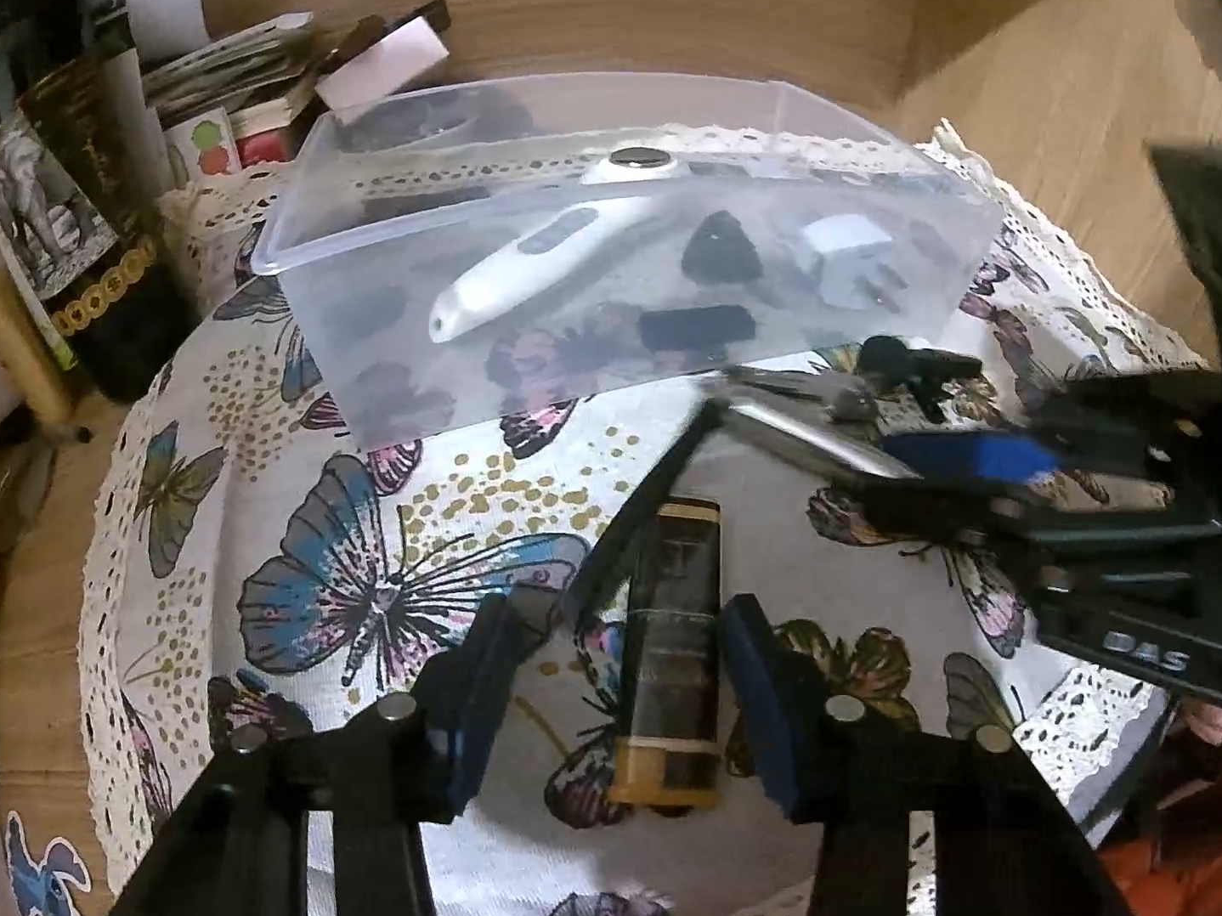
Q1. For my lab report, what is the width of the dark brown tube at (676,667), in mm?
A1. 21 mm

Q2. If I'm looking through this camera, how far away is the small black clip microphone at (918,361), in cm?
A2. 16.9 cm

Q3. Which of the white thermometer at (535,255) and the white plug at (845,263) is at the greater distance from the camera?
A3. the white plug

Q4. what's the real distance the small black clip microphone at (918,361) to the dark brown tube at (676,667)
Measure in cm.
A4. 14.3 cm

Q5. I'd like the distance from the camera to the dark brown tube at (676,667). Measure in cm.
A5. 10.8 cm

